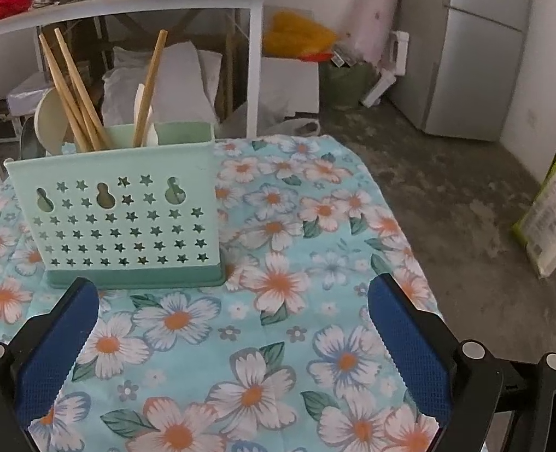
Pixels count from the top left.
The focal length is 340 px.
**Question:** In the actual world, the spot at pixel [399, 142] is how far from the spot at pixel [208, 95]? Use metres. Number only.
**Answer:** 1.00

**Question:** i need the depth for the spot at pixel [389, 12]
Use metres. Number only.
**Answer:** 1.64

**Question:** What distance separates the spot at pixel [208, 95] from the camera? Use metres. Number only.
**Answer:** 1.39

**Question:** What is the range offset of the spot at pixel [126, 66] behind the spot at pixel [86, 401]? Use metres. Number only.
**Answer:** 1.00

